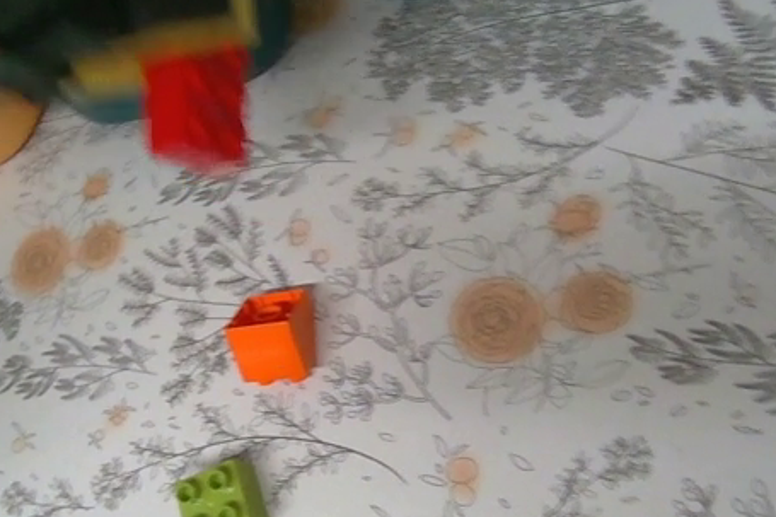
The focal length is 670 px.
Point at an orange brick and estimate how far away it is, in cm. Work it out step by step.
Position in the image: (273, 335)
Opposite edges: (228, 341), (316, 332)
Apparent span = √((316 - 228)² + (341 - 332)²) = 88 px
Physical span ≈ 4.0 cm
Depth = focal length · physical span / apparent span = 670 · 4.0 / 88 = 30.5 cm
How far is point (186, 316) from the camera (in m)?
0.338
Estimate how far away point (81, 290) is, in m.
0.364
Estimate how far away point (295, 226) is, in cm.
32.9
